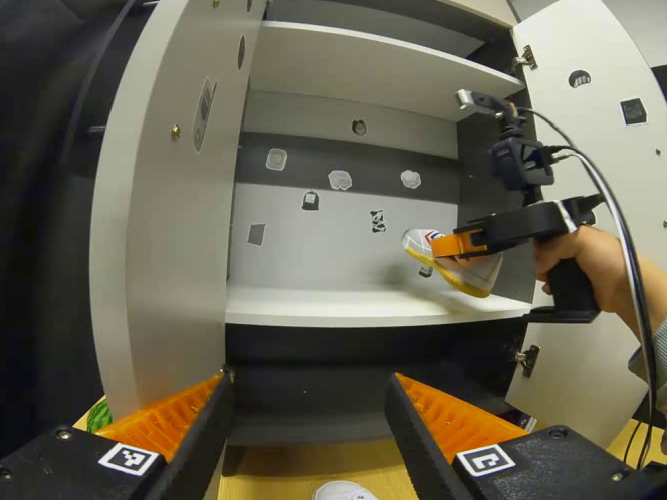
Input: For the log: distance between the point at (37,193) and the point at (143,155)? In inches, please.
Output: 25.6
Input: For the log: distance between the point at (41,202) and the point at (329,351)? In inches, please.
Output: 27.8
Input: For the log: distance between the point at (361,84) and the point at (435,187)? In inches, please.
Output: 11.3
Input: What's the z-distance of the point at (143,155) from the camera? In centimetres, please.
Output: 8.4
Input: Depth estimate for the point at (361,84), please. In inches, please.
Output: 20.5
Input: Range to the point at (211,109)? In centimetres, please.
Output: 16.7
